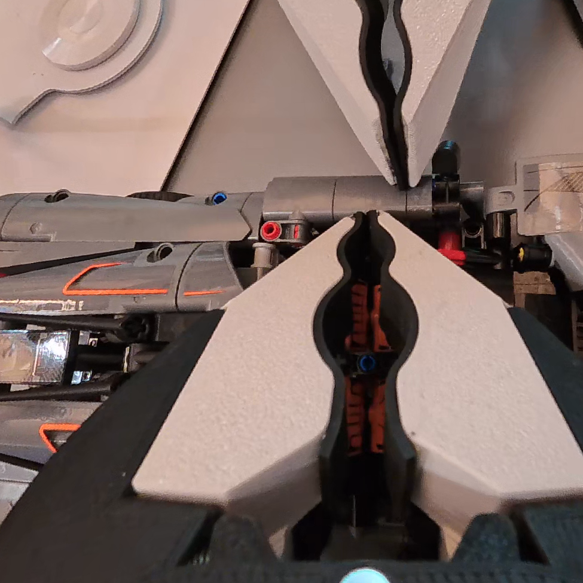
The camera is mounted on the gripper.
**Question:** What's the front-to-back distance from the point at x=86, y=347 to the point at x=222, y=7, relative to the camera? Roughly is fine. Use a full sentence.
**Answer:** How much farther the point at x=222, y=7 is than the point at x=86, y=347 from the camera: 9 centimeters.

